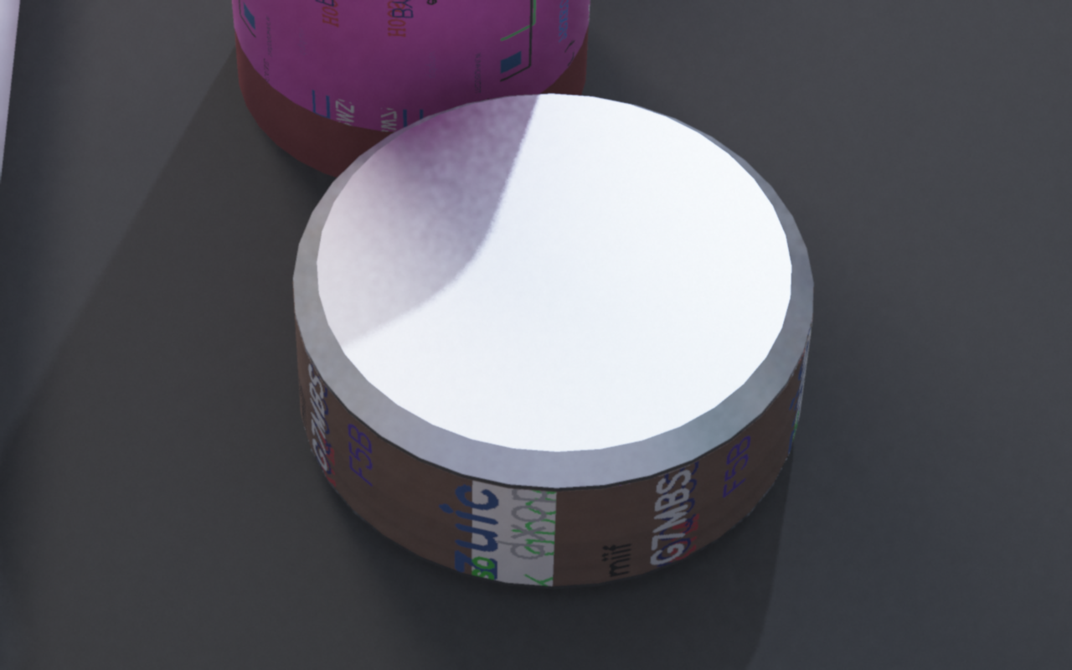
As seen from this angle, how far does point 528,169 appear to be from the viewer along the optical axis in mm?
521

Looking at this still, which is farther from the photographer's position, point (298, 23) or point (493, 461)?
point (298, 23)

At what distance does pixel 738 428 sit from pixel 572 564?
0.035 metres

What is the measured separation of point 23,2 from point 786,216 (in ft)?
0.538

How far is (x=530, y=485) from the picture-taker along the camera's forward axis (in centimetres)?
48.4

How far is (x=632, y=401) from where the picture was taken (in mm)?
490

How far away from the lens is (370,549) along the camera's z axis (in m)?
0.513

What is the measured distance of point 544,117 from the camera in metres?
0.529

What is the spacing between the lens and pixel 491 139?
0.525m

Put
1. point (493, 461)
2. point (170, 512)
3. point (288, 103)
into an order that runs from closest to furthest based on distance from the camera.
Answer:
point (493, 461), point (170, 512), point (288, 103)

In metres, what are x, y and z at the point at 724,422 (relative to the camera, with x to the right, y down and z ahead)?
(0.030, 0.014, 0.490)

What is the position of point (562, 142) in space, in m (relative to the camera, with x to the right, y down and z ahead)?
(0.004, -0.032, 0.525)

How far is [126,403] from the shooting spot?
0.532 m

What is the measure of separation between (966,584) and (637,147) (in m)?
0.091

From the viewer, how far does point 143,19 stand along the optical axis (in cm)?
59.2

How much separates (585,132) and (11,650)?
0.128 metres

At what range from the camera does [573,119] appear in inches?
20.82

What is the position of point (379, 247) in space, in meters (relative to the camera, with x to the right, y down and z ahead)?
(-0.025, -0.014, 0.509)

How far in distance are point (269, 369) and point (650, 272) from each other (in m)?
0.073

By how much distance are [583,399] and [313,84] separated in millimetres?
94

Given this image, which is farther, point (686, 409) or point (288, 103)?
point (288, 103)

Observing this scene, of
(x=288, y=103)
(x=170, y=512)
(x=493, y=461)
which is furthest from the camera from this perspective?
(x=288, y=103)

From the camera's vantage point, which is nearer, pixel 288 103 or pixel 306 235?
pixel 306 235
